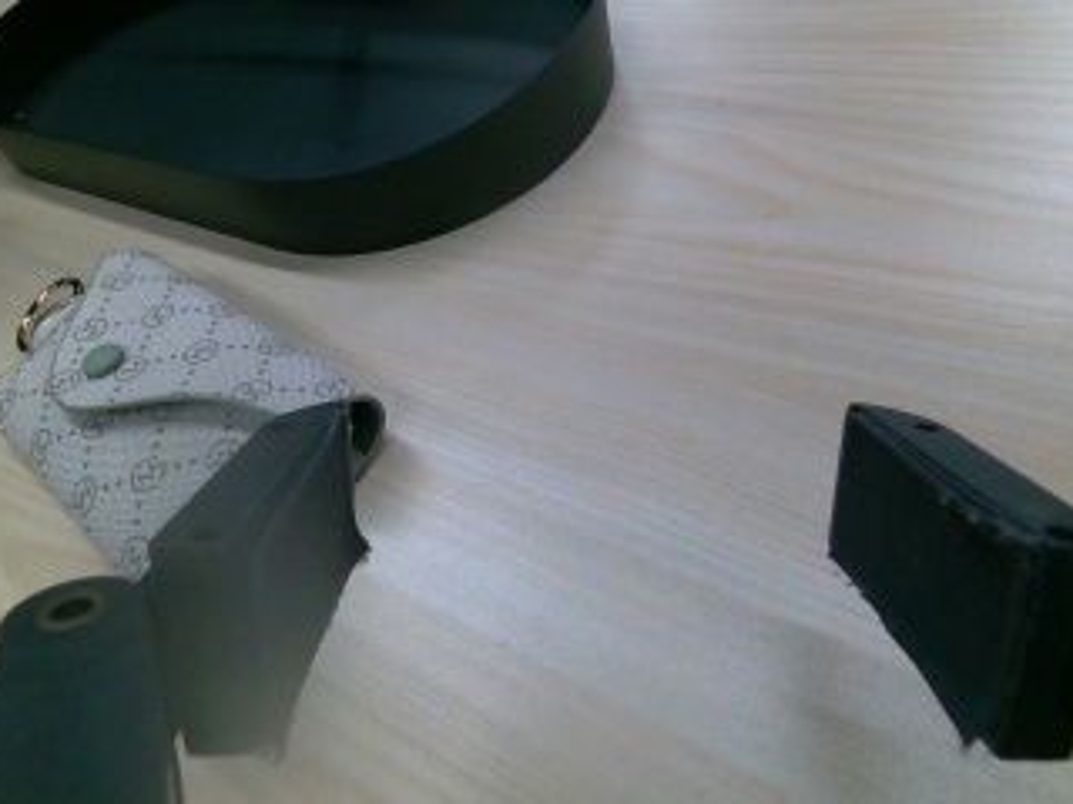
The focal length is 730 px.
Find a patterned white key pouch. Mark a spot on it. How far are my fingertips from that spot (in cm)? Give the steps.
Where the fingertips would meet: pixel (586, 443), depth ≈ 11.2 cm
Patterned white key pouch: pixel (152, 376), depth ≈ 17.0 cm
Ahead = object depth − fingertip depth = 17.0 − 11.2 = 5.8 cm
Right of the fingertips ≈ -9.7 cm
Down from the fingertips ≈ -1.2 cm
Distance = √(ahead² + right² + down²) = √(5.8² + (-9.7)² + (-1.2)²) = 11.4 cm
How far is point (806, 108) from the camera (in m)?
0.213
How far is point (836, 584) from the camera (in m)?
0.136
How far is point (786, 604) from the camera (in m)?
0.136
